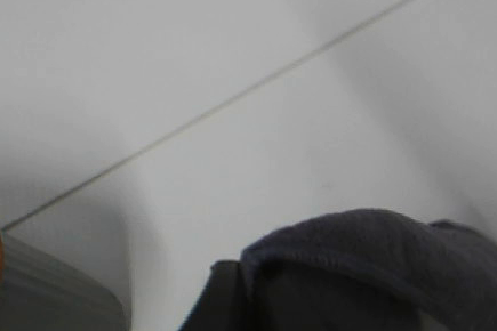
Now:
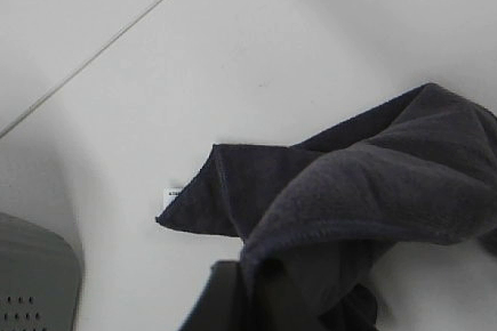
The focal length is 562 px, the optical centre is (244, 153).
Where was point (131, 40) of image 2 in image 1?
[207, 123]
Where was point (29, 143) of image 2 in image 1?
[98, 201]
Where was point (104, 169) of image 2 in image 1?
[163, 237]
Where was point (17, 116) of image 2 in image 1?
[91, 175]
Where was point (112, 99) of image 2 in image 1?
[181, 174]
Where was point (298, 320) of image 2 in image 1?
on the gripper
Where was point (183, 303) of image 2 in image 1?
out of view
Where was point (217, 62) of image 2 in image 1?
[283, 156]
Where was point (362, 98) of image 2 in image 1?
[416, 214]
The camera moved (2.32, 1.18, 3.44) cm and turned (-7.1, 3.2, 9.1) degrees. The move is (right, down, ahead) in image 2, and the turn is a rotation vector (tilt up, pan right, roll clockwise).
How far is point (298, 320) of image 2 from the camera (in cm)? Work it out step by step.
Match in image 1: it moves with the camera, so can't triangulate
Depth ≈ 9.1 cm
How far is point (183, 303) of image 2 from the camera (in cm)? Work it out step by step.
Match in image 1: out of view, so can't triangulate
Depth ≈ 40.3 cm
